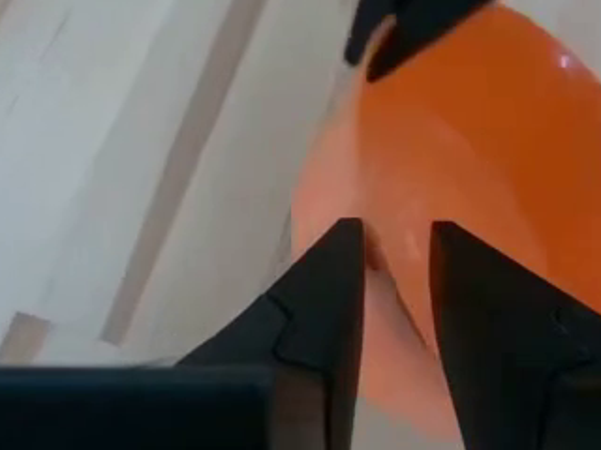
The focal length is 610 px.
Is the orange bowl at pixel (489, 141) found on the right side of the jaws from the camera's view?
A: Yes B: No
A: Yes
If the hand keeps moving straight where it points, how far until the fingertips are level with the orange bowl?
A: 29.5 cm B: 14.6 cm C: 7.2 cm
C: 7.2 cm
